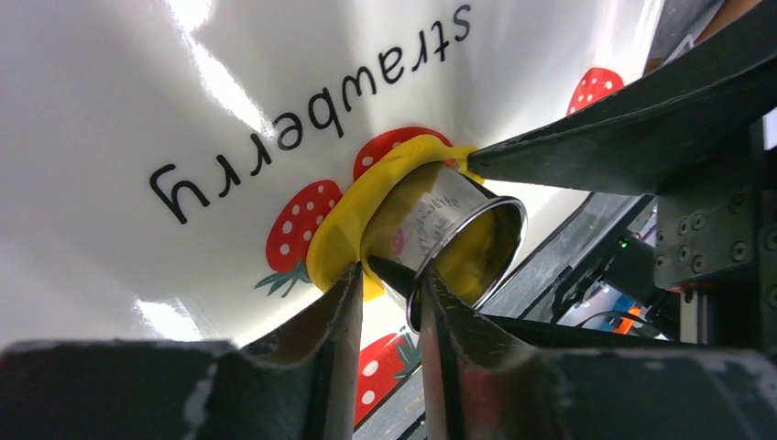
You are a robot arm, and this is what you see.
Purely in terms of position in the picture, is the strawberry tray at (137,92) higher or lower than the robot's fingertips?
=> Higher
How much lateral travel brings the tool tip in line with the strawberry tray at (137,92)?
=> Left 1.9 in
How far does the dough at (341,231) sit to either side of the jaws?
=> Left 0.6 in
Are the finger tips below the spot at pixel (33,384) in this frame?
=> No
